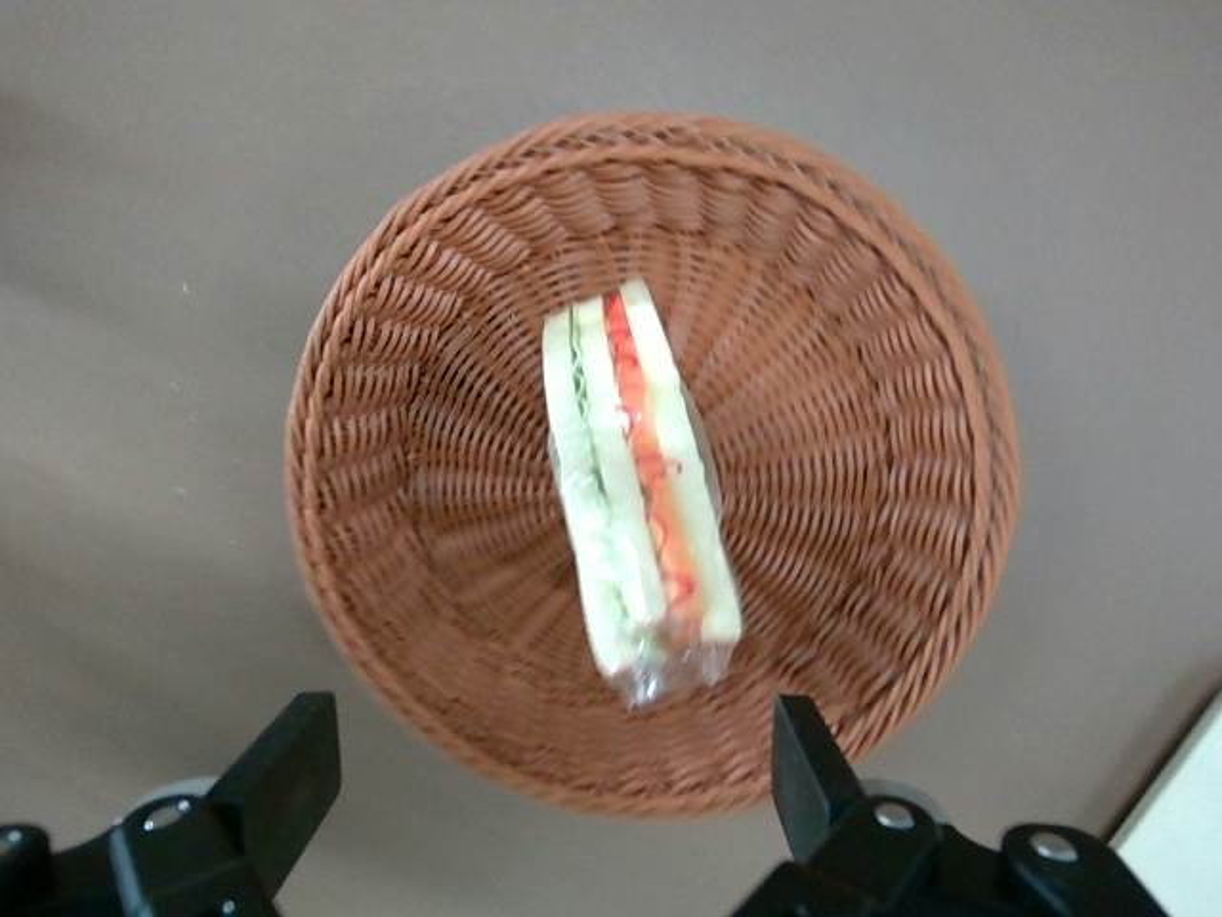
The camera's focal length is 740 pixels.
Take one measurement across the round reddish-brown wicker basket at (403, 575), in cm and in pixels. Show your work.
True size ≈ 28.9 cm
Edge pixels: (319, 610), (980, 319)
Size in pixels = √((980 − 319)² + (610 − 319)²) = 722 px
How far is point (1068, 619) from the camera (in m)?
0.352
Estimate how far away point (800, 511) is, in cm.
33.4
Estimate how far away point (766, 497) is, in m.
0.333
